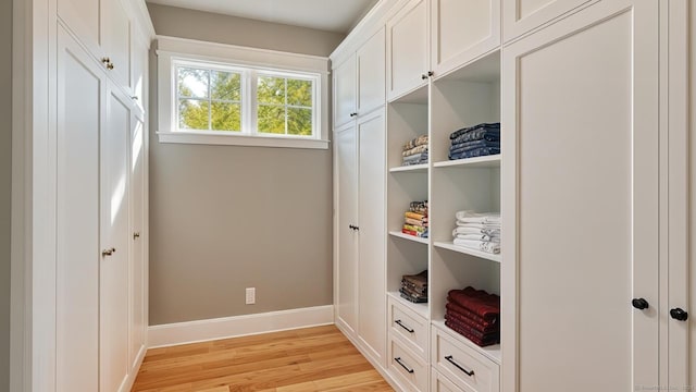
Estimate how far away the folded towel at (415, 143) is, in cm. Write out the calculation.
Edge pixels: (403, 146), (428, 138)
Real size ≈ 15.9 cm
Apparent size = √((428 - 403)² + (146 - 138)²) = 26 px
Focal length ≈ 360 px
Depth = focal length · real size / apparent size = 360 · 15.9 / 26 = 220.2 cm
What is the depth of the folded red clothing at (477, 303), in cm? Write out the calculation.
Edge pixels: (448, 291), (499, 316)
Real size ≈ 26.5 cm
Apparent size = √((499 - 448)² + (316 - 291)²) = 57 px
Depth = focal length · real size / apparent size = 360 · 26.5 / 57 = 167.4 cm
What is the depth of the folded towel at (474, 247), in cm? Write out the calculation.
Edge pixels: (452, 242), (500, 249)
Real size ≈ 21.5 cm
Apparent size = √((500 - 452)² + (249 - 242)²) = 49 px
Depth = focal length · real size / apparent size = 360 · 21.5 / 49 = 158.0 cm
